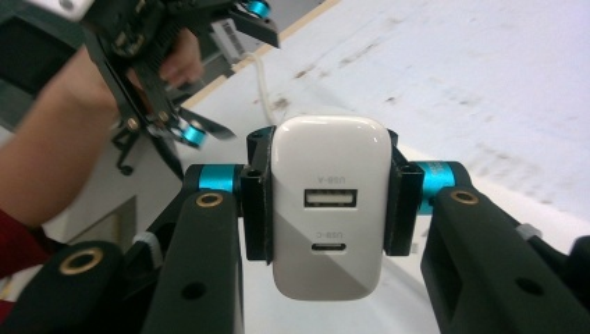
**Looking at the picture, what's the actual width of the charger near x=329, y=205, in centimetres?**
3.4 centimetres

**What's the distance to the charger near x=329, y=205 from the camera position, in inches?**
3.6 inches

